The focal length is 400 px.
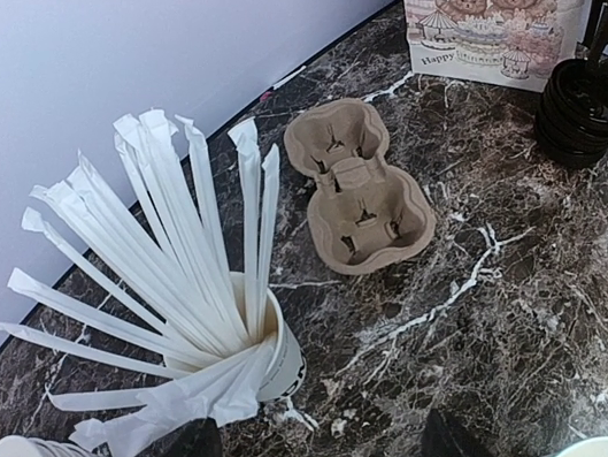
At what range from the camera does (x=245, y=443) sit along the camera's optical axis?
0.30m

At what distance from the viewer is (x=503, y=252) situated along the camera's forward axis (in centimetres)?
33.3

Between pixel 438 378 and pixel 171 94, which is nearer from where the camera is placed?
pixel 438 378

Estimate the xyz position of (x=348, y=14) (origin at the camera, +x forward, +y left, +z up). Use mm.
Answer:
(593, -74, 358)

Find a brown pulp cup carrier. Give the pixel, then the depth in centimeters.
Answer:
(358, 185), 36.6 centimeters

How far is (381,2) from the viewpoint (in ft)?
2.04

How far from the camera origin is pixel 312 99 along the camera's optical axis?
1.681 feet

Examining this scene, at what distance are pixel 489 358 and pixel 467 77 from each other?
1.162 ft

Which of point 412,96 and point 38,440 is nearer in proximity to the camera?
point 38,440

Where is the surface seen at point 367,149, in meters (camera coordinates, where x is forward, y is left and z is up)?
(0.415, -0.068, 0.085)

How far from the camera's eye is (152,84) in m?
0.45

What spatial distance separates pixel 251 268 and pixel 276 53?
43.0 centimetres

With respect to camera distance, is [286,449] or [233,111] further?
[233,111]

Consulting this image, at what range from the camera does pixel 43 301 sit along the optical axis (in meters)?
0.20

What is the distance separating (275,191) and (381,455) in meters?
0.23

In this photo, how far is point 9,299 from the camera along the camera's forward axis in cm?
44.2

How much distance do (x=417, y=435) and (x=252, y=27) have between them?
0.54 metres

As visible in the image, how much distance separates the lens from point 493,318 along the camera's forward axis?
306 mm
